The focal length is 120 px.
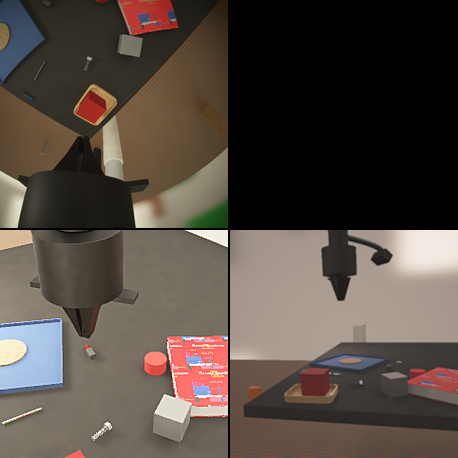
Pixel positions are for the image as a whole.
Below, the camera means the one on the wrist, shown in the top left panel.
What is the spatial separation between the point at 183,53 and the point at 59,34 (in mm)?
1373

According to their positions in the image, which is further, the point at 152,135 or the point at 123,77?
the point at 152,135

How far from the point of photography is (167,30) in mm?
256

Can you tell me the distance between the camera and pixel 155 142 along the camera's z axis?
1.872 meters

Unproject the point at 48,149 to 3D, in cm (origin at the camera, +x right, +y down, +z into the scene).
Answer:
(-110.4, 61.8, 177.7)

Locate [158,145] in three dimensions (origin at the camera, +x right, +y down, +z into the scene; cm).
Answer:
(77.8, 53.4, 193.6)

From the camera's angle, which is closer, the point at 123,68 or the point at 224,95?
the point at 123,68

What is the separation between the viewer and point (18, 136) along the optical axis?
1.564m

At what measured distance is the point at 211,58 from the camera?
3.734ft

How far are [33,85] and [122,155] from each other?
6.239 ft

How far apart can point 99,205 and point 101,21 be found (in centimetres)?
33.0

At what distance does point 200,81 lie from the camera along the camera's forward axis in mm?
1324

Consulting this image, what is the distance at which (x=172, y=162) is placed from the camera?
7.786ft

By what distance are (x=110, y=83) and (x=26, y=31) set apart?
28.6cm

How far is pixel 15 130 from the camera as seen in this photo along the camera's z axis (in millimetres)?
1490

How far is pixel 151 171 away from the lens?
2.465m

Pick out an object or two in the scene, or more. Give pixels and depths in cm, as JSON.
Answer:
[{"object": "tray", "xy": [18, 40], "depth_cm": 21.5}, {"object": "USB stick", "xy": [27, 96], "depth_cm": 31.1}, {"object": "plug", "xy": [47, 2], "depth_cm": 17.2}, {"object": "block", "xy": [92, 107], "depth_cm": 30.3}, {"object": "bolt", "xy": [88, 62], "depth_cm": 28.4}, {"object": "coaster", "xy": [0, 36], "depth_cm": 18.6}]
